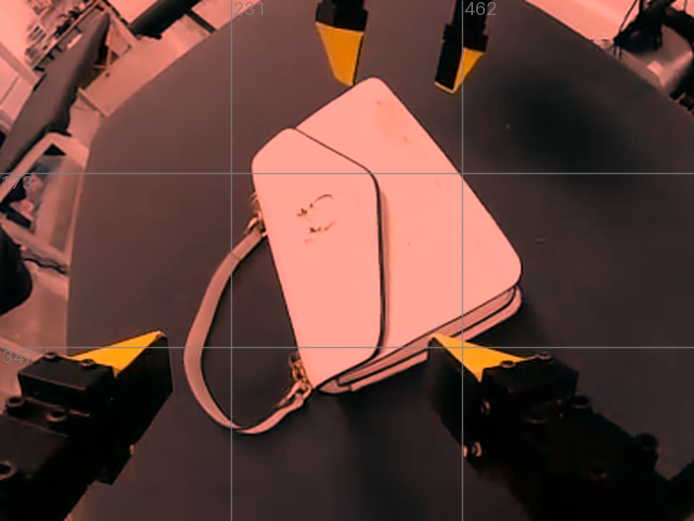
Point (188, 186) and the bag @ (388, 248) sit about 29.3 centimeters from each other.
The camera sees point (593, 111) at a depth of 25.5 centimeters.
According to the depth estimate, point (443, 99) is 32.1 centimeters from the camera.
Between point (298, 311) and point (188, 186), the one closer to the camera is point (298, 311).
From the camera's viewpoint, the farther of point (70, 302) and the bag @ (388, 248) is point (70, 302).
